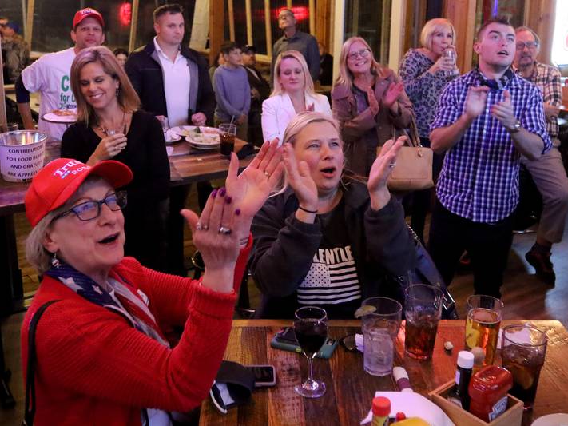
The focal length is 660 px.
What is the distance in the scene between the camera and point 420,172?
326 cm

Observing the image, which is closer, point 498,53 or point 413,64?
point 498,53

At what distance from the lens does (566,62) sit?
7447mm

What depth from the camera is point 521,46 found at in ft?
15.0

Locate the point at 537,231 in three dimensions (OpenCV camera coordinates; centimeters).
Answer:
(193, 14, 503)

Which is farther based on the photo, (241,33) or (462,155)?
(241,33)

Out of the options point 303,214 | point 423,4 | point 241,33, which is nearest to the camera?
point 303,214

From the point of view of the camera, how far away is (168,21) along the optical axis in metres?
4.24

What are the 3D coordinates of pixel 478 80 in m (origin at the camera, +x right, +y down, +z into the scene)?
(0.92, -0.63, 3.15)

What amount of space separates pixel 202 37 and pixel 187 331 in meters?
7.81

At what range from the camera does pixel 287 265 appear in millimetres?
1994

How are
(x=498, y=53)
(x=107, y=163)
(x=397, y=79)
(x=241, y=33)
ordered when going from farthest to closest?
(x=241, y=33) → (x=397, y=79) → (x=498, y=53) → (x=107, y=163)

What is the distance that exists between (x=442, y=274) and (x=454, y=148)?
0.64 m

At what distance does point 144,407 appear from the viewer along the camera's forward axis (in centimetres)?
148

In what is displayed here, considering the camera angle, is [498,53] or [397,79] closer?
[498,53]

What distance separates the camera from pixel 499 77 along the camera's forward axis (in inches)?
122

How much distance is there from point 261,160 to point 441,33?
10.9ft

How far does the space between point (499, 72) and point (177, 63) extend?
213 centimetres

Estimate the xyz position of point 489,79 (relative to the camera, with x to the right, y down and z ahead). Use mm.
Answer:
(967, -629, 3115)

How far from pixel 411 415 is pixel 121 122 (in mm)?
2177

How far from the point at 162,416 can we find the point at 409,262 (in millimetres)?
938

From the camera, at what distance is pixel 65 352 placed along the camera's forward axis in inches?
55.5

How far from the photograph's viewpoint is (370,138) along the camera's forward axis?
4.28 m
